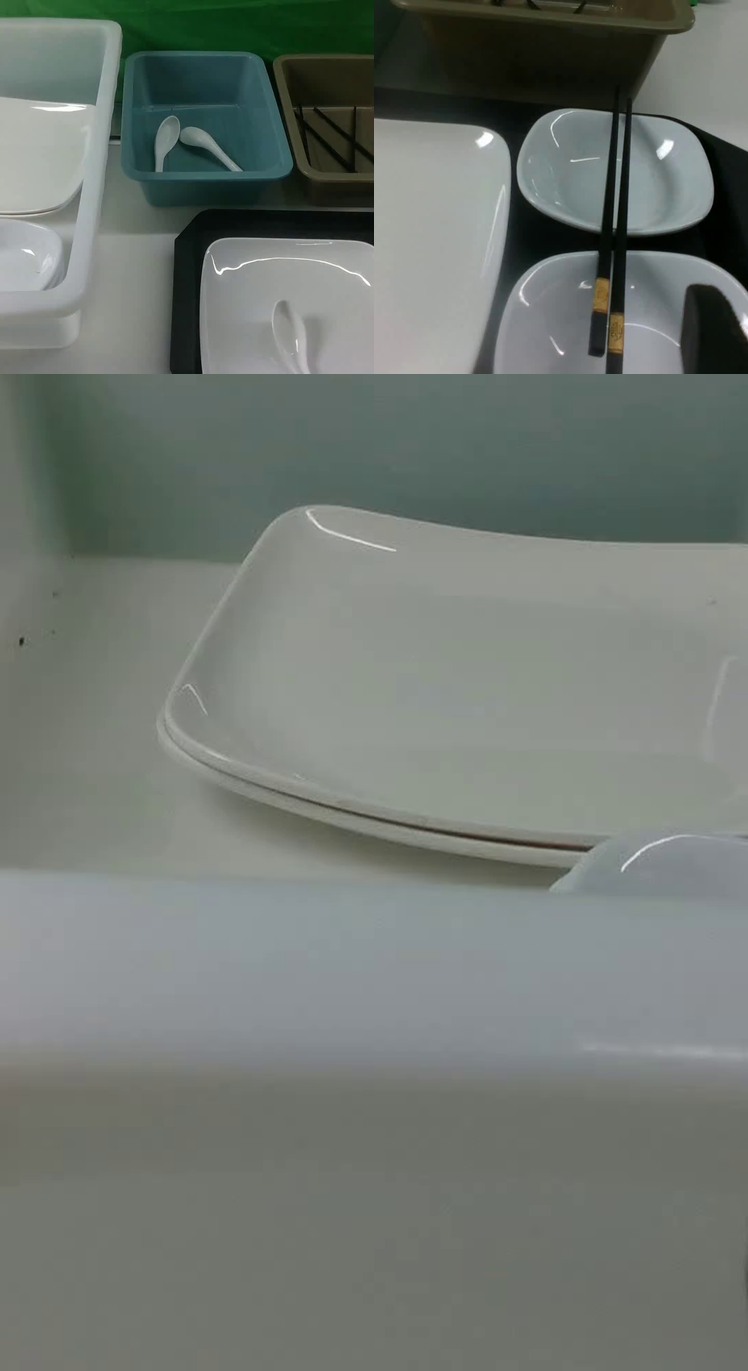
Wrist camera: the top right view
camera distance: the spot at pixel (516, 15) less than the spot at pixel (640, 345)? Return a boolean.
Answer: False
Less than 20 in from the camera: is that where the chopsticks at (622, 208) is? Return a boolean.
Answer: True
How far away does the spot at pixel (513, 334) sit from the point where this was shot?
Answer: 8.7 in.
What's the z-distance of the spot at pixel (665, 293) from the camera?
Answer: 10.0 in.
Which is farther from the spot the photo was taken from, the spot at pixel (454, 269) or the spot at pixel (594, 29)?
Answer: The spot at pixel (594, 29).
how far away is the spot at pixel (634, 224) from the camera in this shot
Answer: 11.9 in.
